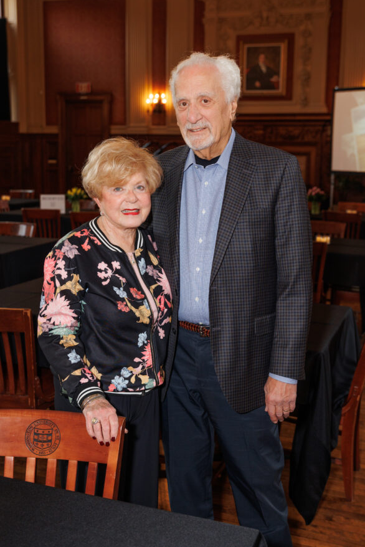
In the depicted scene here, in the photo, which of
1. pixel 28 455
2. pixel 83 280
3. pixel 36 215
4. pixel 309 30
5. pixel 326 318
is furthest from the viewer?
pixel 309 30

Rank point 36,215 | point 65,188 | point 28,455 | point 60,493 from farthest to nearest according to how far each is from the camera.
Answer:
1. point 65,188
2. point 36,215
3. point 28,455
4. point 60,493

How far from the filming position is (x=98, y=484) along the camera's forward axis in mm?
1909

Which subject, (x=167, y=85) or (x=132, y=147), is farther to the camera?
(x=167, y=85)

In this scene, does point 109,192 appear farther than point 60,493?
Yes

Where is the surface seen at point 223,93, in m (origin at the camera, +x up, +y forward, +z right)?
(0.57, 1.84, 0.13)

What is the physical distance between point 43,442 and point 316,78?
1119 centimetres

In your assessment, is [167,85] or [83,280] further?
[167,85]

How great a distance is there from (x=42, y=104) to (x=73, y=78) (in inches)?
39.4

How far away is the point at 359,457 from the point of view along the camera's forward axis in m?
3.17

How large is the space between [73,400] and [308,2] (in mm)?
11328

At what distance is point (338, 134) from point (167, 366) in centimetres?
982

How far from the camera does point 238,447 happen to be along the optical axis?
77.1 inches

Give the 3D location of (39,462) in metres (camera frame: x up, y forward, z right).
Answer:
(-1.07, 3.27, -0.81)

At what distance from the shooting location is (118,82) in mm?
12862

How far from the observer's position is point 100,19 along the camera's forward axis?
12.7m

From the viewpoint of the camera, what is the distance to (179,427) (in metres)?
2.07

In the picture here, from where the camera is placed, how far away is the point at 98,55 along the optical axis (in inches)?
508

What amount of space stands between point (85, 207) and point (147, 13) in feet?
19.4

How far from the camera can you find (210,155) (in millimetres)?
1912

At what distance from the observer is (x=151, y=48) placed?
12.4 metres

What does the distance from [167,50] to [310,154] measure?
3.70 m

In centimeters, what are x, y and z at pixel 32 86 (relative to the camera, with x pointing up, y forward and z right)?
(434, 1353, -349)
